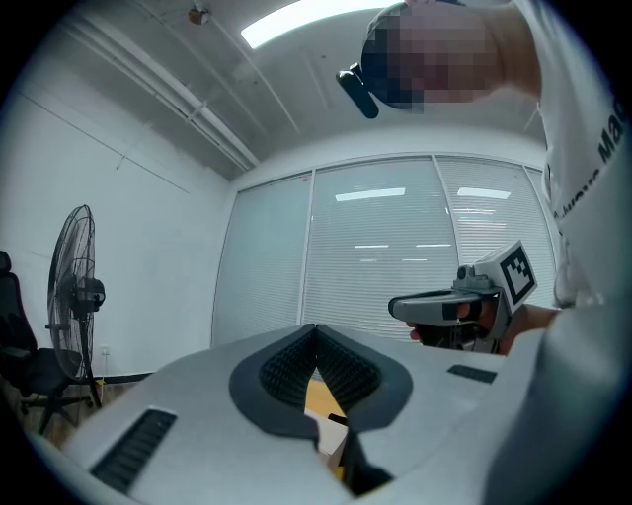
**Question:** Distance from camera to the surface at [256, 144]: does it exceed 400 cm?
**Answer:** No.

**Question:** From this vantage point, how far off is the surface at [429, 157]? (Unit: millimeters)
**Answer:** 1037 mm.

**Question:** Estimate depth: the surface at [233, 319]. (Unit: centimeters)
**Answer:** 132 cm.

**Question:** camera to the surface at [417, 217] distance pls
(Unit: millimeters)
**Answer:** 967 mm.

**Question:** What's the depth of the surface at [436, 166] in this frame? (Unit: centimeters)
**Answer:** 98 cm.

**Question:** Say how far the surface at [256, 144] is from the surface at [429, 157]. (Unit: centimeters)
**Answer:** 249 cm.

